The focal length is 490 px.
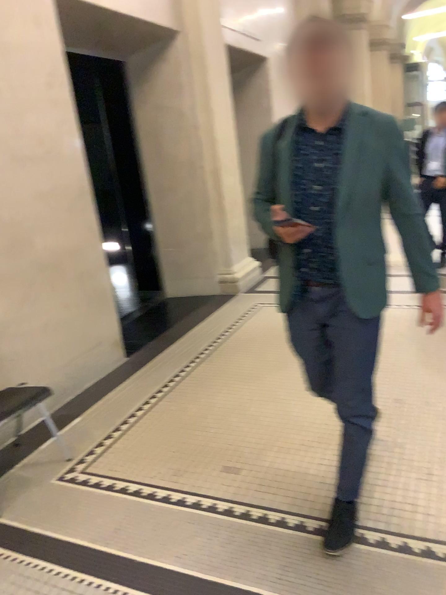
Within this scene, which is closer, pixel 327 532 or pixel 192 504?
pixel 327 532

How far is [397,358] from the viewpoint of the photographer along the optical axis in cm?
328

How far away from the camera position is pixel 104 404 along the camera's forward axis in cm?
327

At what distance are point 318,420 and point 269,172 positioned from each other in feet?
4.87

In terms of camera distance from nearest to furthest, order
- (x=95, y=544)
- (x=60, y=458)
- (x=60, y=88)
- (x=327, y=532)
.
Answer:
(x=327, y=532) → (x=95, y=544) → (x=60, y=458) → (x=60, y=88)

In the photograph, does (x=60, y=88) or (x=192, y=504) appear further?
(x=60, y=88)

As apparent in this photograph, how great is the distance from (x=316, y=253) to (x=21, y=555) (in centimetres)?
174

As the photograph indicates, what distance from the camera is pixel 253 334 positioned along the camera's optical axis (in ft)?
13.8

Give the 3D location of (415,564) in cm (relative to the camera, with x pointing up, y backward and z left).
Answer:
(-96, -177, -69)

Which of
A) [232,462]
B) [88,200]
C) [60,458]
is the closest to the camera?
[232,462]

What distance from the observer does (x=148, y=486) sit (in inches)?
94.1

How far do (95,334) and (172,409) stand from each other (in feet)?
3.22

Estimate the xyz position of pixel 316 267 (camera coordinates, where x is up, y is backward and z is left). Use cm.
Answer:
(11, -186, -35)

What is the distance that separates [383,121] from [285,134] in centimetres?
35

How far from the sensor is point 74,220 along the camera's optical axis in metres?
3.50

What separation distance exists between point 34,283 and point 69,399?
0.85 metres

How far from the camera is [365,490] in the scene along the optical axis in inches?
84.6

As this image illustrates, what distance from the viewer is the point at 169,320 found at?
482 centimetres

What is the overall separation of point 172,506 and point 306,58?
6.22 feet

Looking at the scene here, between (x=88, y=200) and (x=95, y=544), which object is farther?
(x=88, y=200)

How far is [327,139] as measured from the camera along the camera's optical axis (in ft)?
5.72

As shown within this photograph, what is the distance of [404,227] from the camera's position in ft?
5.93

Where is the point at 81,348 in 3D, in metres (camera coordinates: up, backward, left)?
(-0.38, -3.59, 1.04)
